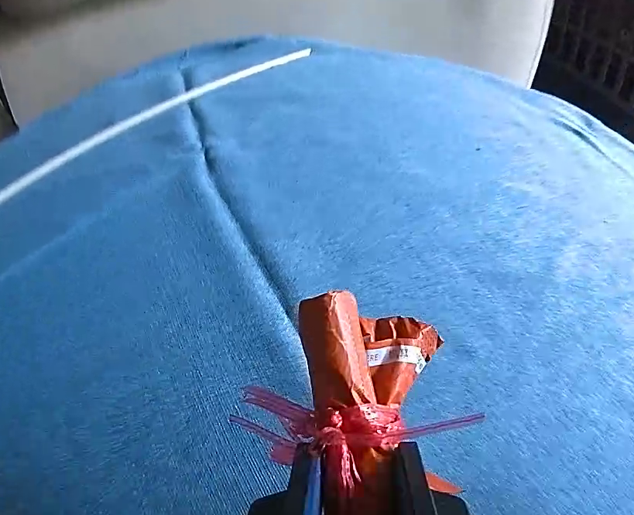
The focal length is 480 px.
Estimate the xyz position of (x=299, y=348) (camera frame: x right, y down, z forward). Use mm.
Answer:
(-9, 49, 255)

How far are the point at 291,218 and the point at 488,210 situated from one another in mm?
147

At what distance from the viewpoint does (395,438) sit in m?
0.116

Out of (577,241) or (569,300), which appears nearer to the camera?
(569,300)

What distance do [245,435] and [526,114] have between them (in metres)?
0.450

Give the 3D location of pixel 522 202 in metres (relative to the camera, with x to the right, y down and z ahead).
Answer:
(0.162, -0.048, 0.353)

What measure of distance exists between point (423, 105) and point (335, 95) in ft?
0.307

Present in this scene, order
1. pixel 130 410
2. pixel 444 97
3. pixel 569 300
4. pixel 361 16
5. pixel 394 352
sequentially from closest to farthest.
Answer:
pixel 394 352 → pixel 130 410 → pixel 569 300 → pixel 444 97 → pixel 361 16

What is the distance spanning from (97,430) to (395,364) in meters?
0.171

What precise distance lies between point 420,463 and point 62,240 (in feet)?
1.073

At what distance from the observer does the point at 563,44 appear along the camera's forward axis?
1.817 m

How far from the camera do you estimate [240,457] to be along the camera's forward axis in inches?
8.18

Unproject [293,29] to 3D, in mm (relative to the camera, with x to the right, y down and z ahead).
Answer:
(-39, -333, 634)

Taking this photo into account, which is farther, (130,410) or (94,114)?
(94,114)

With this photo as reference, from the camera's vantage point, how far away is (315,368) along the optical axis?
12.6 centimetres

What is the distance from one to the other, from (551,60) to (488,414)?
88.20 inches

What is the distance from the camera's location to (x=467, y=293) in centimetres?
28.2

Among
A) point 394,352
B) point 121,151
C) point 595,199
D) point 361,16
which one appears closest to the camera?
point 394,352

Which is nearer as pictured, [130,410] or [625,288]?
[130,410]

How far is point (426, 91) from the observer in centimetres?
51.2

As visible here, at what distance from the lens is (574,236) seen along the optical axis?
32.5cm

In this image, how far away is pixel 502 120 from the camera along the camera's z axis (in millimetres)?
465

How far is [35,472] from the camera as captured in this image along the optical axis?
0.198 m
